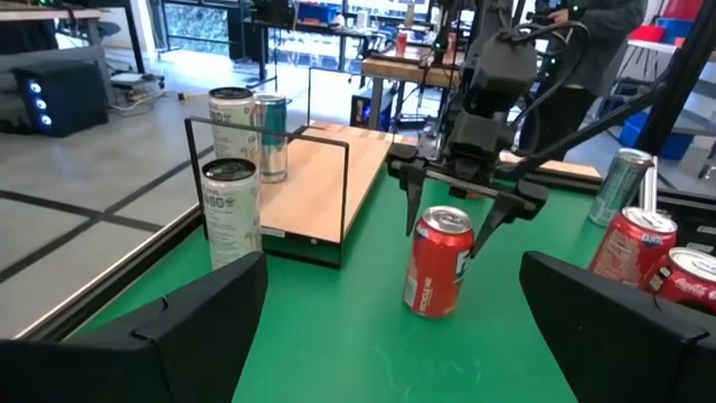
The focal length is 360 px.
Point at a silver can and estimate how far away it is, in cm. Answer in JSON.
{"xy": [229, 178], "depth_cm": 35.9}
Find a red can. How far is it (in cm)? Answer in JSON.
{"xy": [443, 236], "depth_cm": 37.7}
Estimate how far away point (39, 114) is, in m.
2.242
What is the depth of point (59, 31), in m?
2.509
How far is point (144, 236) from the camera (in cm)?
157.9
